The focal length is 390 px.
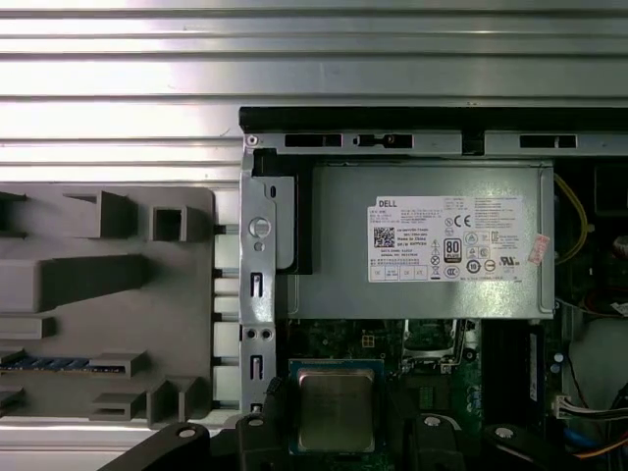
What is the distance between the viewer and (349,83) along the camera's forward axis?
0.35 m

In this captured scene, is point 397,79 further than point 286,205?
Yes

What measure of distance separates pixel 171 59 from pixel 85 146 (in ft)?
0.37

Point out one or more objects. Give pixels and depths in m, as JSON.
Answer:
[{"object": "grey-mauve plastic block", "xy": [98, 305], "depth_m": 0.346}, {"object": "grey power supply", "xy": [422, 245], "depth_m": 0.193}, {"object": "cpu", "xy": [336, 408], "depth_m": 0.147}]

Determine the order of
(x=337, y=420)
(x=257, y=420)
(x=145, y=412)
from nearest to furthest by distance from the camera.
(x=257, y=420) < (x=337, y=420) < (x=145, y=412)

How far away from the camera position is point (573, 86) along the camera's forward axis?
0.35 meters

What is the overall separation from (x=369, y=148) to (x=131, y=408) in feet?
0.96

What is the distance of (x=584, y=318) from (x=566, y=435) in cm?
9.9

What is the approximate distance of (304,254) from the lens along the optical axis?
0.596ft

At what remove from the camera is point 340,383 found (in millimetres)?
147

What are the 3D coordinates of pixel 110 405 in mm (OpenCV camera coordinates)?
(-171, 139, 322)

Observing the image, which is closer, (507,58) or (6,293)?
(6,293)

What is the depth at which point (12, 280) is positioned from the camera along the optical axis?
206 millimetres

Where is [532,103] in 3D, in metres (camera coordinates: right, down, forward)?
(0.200, -0.125, 0.352)

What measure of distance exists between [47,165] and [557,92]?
47.5 centimetres

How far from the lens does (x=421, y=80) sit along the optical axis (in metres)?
0.35

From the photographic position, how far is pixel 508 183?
192 mm

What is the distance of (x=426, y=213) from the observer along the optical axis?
19.3cm
